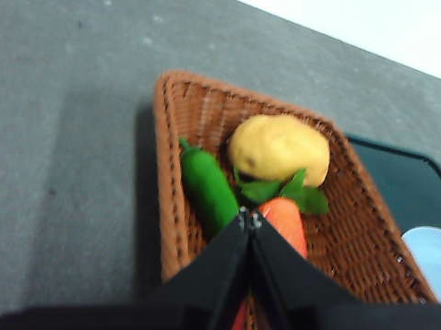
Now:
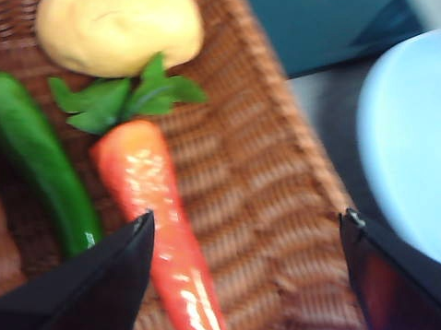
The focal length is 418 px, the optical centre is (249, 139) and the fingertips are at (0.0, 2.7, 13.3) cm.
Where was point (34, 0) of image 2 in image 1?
[225, 129]
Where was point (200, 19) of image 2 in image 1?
[330, 161]
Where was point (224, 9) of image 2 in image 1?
[346, 160]
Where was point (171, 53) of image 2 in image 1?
[309, 173]
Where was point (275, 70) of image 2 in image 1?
[382, 202]
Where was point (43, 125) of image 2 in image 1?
[229, 187]
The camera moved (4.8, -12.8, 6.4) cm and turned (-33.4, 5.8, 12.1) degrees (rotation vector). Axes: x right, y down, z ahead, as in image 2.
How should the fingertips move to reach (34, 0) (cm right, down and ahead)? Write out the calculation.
Same point in image 1: (225, 129)
Lens distortion: small
With the camera's turn undone = (225, 129) rotated by (33.4, -5.8, -12.1) degrees = (139, -139)
Parallax in y = -139 - 0 = -139 px
Pixels from centre = -139 - 139 = -278 px
Depth = (focal length * move down - pixels from centre * move ahead) / parallax = (418 * (-12.8) - (-278) * 6.4) / (-139) = (-5350.4 - (-1779.2)) / (-139) = -3571.2 / (-139) = 25.7 cm
Right of the camera = (x - centre x) * depth / focal length = (34 - 249) * 25.7 / 418 = -13.2 cm
Down from the camera = (y - centre y) * depth / focal length = (0 - 139) * 25.7 / 418 = -8.5 cm
From the fingertips = (right, down, depth) - fingertips = (-13.2, -8.5, 25.7) - (0.0, 2.7, 13.3) = (-13.2, -11.2, 12.4) cm
Is that point where the fingertips would close? no
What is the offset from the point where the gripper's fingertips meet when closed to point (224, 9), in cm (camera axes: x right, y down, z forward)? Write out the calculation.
Same point in image 1: (346, 160)
Lens distortion: small
With the camera's turn undone = (346, 160) rotated by (33.4, -5.8, -12.1) degrees = (288, -125)
Parallax in y = -125 - 9 = -134 px
Pixels from centre = -125 - 139 = -264 px
Depth = (focal length * move down - pixels from centre * move ahead) / parallax = (418 * (-12.8) - (-264) * 6.4) / (-134) = (-5350.4 - (-1689.6)) / (-134) = -3660.8 / (-134) = 27.3 cm
Right of the camera = (x - centre x) * depth / focal length = (224 - 249) * 27.3 / 418 = -1.6 cm
Down from the camera = (y - centre y) * depth / focal length = (9 - 139) * 27.3 / 418 = -8.5 cm
From the fingertips = (right, down, depth) - fingertips = (-1.6, -8.5, 27.3) - (0.0, 2.7, 13.3) = (-1.6, -11.2, 14.0) cm
Is that point where the fingertips would close? no
